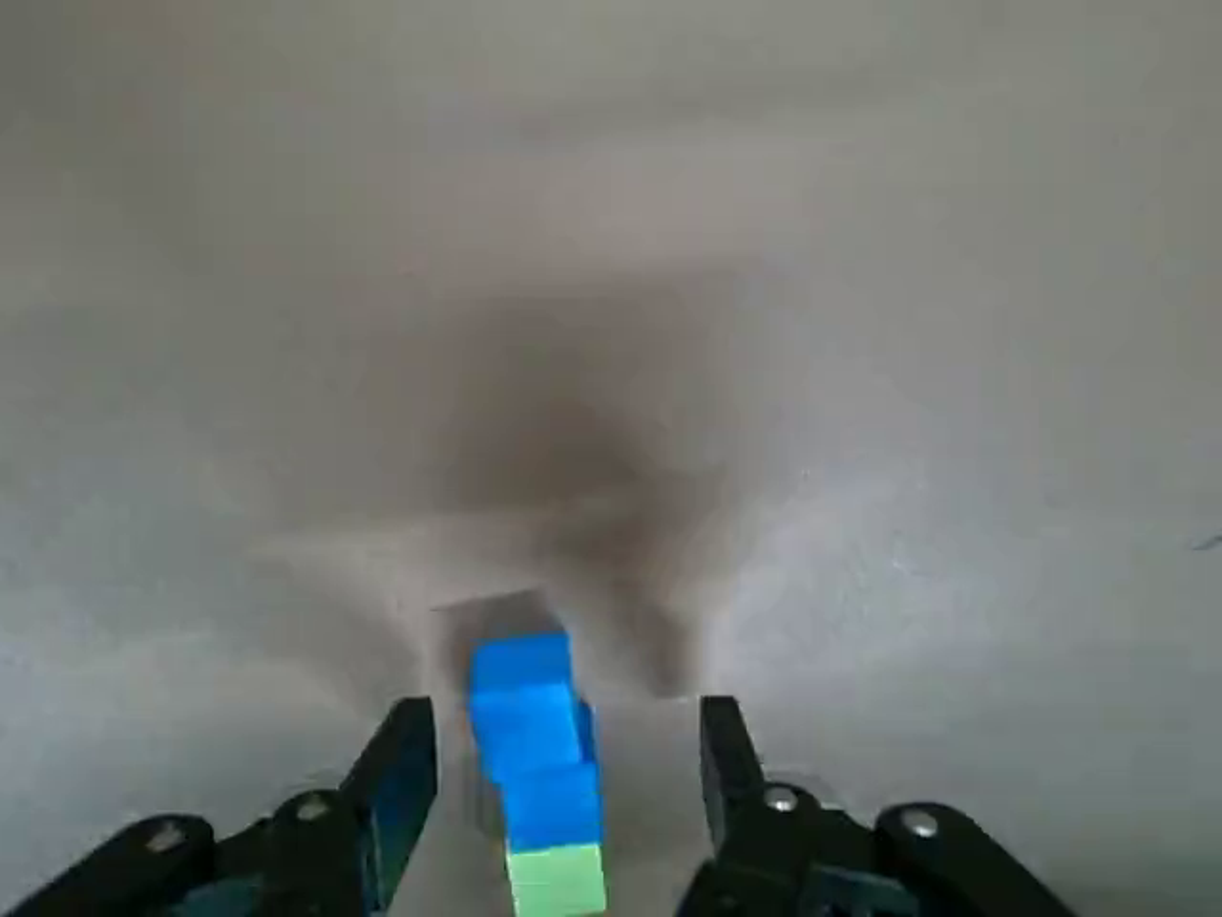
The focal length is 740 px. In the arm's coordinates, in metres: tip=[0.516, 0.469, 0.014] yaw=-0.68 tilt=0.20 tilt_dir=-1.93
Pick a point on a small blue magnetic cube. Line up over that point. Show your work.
Small blue magnetic cube: pixel (524, 698)
Where the gripper would land: (573, 720)
Gap right in the image: about -0.008 m
Gap up in the image: about 0.018 m
Image right, in the arm's axes = (cos(yaw), sin(yaw)) = (cos(-0.68), sin(-0.68)) = (0.778, -0.629)
Image up, in the arm's axes = (-sin(yaw), cos(yaw)) = (0.629, 0.778)
Move = gap right * image right + gap up * image up = -0.008 * (0.778, -0.629) + 0.018 * (0.629, 0.778) = (0.005, 0.019) m
Target = tip + move = (0.516, 0.469) + (0.005, 0.019) = (0.521, 0.488) m
Distance to move = sqrt(0.005^2 + 0.019^2) = 0.01965 m
Lined up before the move (within 0.02 m)? 0.01965 < 0.02, so yes
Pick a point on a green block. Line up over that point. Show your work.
Green block: pixel (558, 883)
Where the gripper would land: (573, 720)
Gap right in the image: about -0.003 m
Gap up in the image: about -0.023 m
Image right, in the arm's axes = (cos(yaw), sin(yaw)) = (cos(-0.68), sin(-0.68)) = (0.778, -0.629)
Image up, in the arm's axes = (-sin(yaw), cos(yaw)) = (0.629, 0.778)
Move = gap right * image right + gap up * image up = -0.003 * (0.778, -0.629) + (-0.023) * (0.629, 0.778) = (-0.017, -0.016) m
Target = tip + move = (0.516, 0.469) + (-0.017, -0.016) = (0.499, 0.453) m
Distance to move = sqrt((-0.017)^2 + (-0.016)^2) = 0.023 m
Lined up before the move (within 0.02 m)? 0.023 >= 0.02, so no
